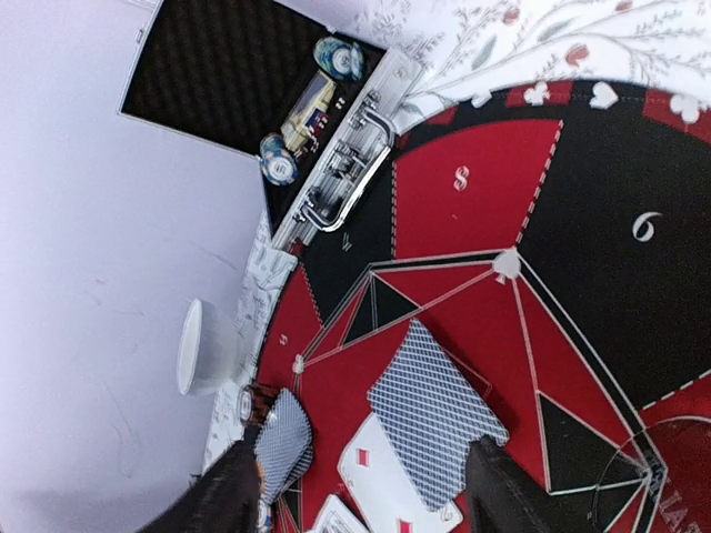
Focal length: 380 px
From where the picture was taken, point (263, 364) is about 37 cm away.
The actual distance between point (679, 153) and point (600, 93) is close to 5 cm.
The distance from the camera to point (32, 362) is 40 cm.
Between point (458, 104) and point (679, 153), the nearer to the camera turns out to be point (679, 153).
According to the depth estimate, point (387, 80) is 27 cm from the camera.
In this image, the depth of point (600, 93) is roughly 14 cm.
